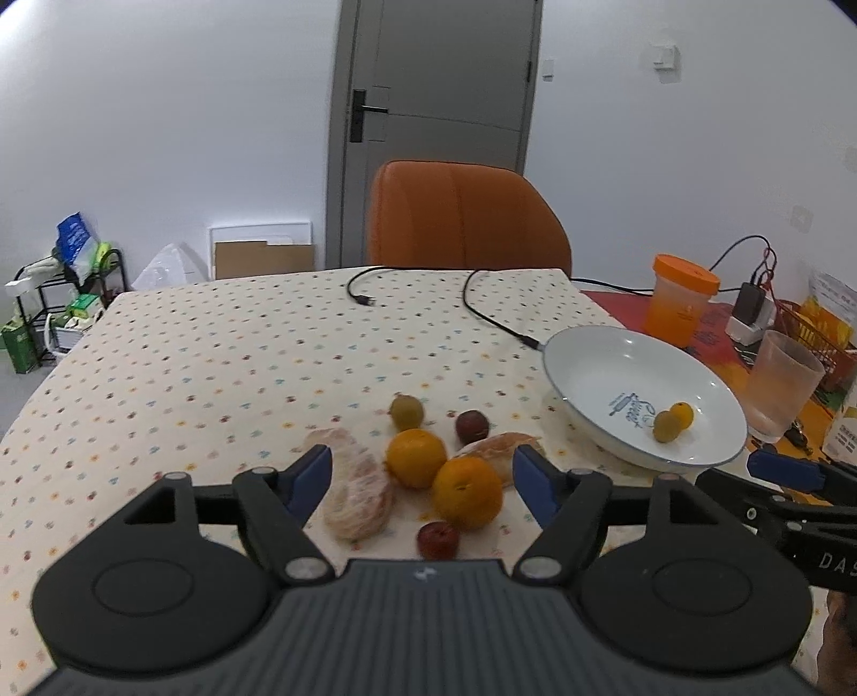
Which is further off, the white plate at <614, 378> or the green fruit at <406, 409>?
[A] the green fruit
[B] the white plate
[B]
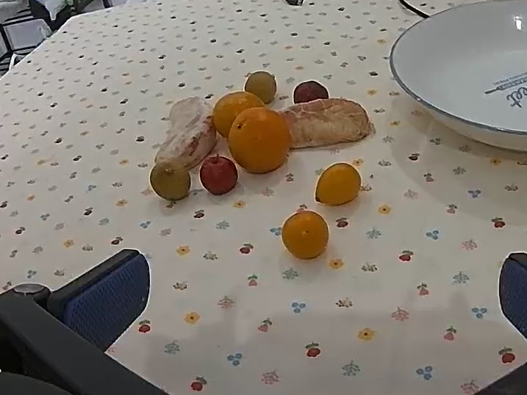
Which is further off, the small orange at <259, 138> or the yellow fruit at <303, 234>?
[A] the yellow fruit
[B] the small orange
[B]
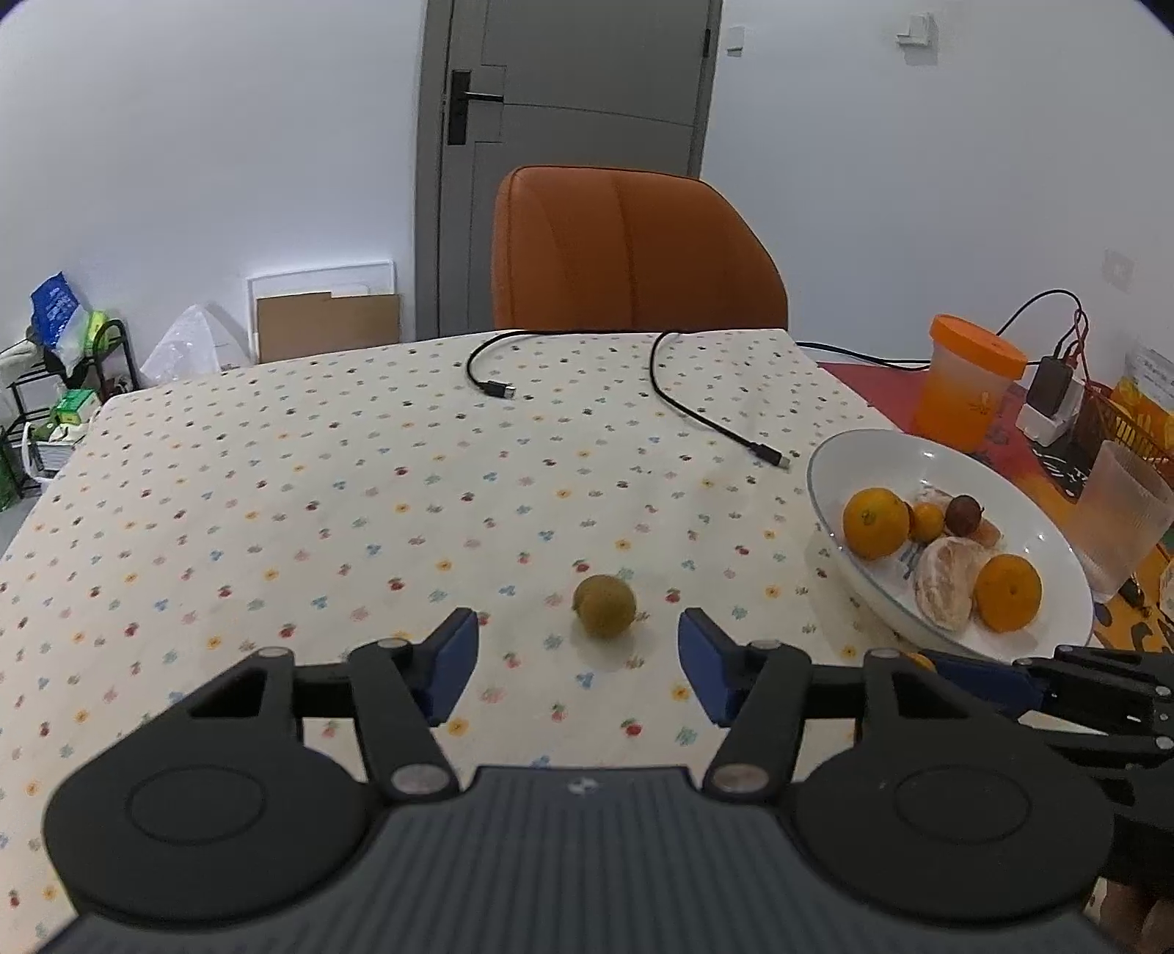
Which is further off, the orange-lidded jar at <976, 365> or the white plate at <850, 461>?
[A] the white plate
[B] the orange-lidded jar
[B]
